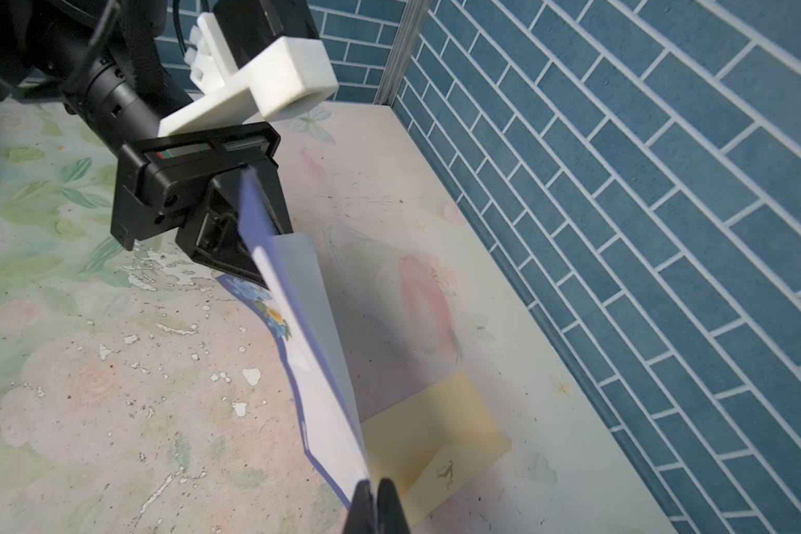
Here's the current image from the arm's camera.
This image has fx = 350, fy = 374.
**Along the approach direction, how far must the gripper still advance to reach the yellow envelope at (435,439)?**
Roughly 9.6 inches.

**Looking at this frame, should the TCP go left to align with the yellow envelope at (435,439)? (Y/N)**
N.

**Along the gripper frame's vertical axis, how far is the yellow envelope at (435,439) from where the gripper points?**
Down by 9.7 inches.

